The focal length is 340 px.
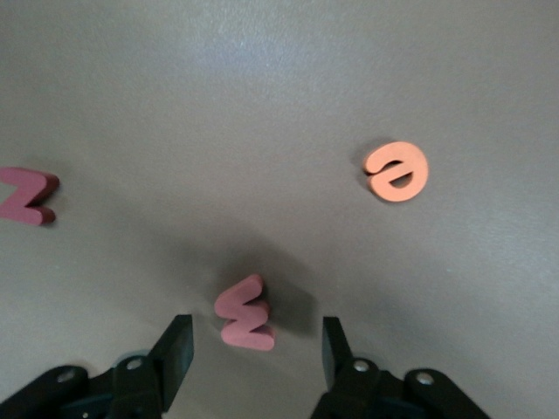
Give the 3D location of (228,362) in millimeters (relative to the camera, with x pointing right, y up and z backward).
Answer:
(-27, -77, -170)

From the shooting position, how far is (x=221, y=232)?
6.27 inches

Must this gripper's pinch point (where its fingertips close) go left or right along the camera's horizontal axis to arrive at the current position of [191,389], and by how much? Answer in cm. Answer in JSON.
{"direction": "left", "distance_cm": 3.6}

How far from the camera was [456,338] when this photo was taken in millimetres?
164

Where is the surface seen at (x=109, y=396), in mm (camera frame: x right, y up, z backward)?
(-52, -57, -102)

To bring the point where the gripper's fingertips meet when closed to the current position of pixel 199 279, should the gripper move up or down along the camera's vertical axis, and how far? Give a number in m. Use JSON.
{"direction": "up", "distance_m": 0.026}

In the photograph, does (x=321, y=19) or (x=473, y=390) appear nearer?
(x=321, y=19)

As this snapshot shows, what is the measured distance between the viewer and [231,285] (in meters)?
0.16

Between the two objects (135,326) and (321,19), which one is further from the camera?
(135,326)

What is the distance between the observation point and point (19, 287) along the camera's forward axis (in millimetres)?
167

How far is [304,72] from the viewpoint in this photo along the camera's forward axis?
14.7 centimetres

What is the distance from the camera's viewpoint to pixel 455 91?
0.15 m

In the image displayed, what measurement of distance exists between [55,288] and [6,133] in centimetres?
7.7

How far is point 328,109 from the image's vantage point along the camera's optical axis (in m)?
0.15

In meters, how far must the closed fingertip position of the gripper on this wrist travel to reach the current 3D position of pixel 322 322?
0.03

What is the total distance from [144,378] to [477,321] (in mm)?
150

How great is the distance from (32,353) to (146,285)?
0.240 feet

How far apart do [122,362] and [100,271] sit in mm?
64

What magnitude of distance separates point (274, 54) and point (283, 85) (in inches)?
0.54

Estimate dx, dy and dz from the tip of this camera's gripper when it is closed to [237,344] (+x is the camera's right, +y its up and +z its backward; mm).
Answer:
(-10, -4, 3)

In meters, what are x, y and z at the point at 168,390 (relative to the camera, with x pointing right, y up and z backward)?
(-0.043, -0.067, -0.126)

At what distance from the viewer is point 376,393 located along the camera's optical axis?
102 mm

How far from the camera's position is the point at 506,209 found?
0.15m

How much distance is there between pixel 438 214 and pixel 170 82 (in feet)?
0.44
